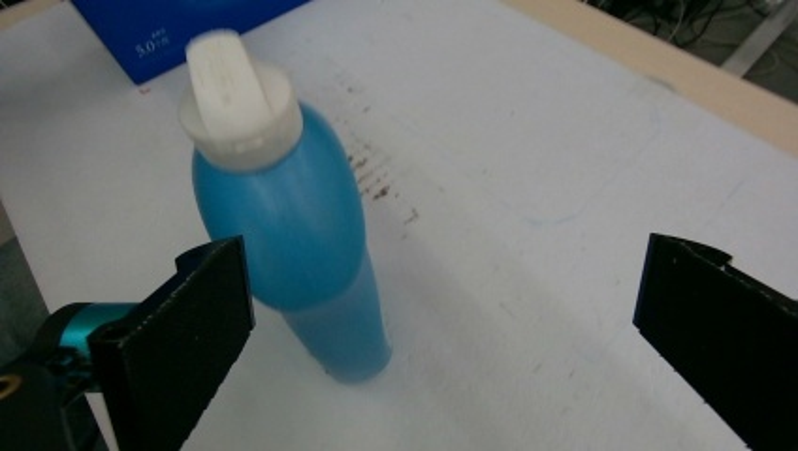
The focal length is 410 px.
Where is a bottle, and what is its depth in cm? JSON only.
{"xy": [275, 185], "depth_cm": 12.3}
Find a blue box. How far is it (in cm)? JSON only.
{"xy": [145, 29], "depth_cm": 38.0}
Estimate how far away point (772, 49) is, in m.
1.309
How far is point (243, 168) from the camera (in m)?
0.119
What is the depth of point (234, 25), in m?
0.432
